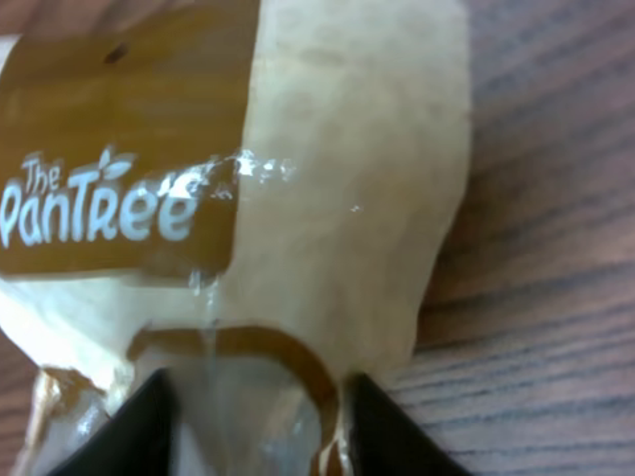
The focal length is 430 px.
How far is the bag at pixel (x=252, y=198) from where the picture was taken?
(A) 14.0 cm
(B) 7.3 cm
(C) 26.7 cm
B
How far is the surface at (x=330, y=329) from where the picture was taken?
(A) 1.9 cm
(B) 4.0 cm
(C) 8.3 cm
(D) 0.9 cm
C
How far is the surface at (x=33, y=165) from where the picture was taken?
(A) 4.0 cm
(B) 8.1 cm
B
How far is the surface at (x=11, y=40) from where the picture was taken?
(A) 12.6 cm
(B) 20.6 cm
A
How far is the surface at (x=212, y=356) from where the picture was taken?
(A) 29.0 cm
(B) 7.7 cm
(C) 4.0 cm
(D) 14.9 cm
B
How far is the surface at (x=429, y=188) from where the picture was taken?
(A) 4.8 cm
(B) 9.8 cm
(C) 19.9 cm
B
